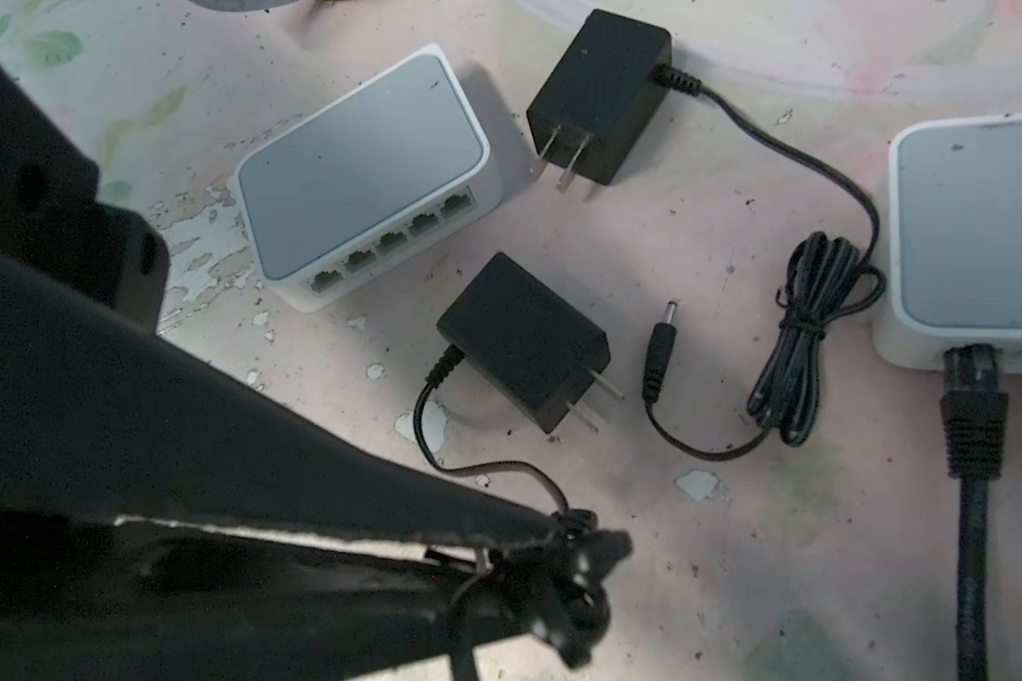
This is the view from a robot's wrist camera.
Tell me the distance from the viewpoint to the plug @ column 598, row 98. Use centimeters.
20.2 cm

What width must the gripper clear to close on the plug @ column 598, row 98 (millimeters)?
40 mm

